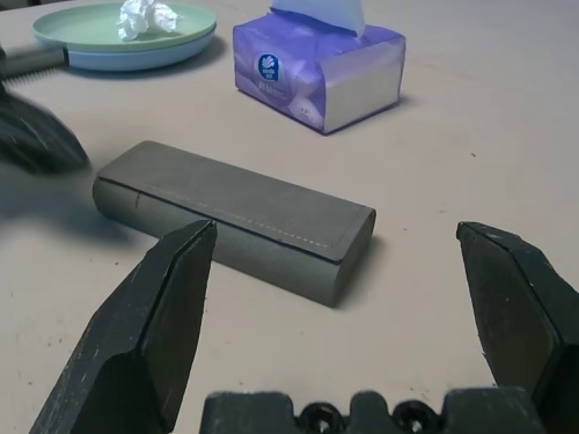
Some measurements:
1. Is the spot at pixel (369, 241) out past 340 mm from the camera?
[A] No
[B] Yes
A
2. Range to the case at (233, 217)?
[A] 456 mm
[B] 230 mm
B
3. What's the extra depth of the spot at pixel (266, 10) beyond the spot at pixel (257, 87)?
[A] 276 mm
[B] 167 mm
A
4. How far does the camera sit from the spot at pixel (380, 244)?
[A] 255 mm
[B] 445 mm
A
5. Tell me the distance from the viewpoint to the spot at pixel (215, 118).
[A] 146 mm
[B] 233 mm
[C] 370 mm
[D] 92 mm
C
